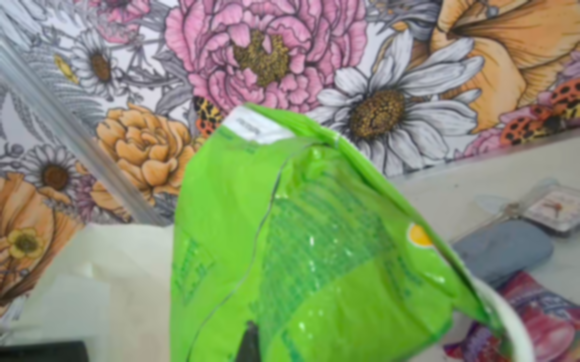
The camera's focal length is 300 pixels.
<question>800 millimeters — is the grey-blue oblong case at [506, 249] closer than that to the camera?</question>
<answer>yes</answer>
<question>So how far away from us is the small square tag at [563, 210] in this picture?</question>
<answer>390 millimeters</answer>
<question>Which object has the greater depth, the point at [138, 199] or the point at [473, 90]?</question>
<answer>the point at [138, 199]</answer>
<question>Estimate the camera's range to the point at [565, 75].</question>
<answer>479 millimeters</answer>
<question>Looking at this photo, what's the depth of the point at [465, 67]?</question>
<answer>487 millimeters</answer>
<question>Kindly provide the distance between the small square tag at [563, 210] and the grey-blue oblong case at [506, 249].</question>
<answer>90 millimeters</answer>
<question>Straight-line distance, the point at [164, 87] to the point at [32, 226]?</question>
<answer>369 millimeters</answer>
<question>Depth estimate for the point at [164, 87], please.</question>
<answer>582 millimeters</answer>
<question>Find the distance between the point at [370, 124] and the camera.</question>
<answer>567 millimeters</answer>
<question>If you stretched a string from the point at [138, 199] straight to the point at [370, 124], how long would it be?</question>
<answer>611 millimeters</answer>
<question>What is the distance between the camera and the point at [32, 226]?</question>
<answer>558 millimeters</answer>
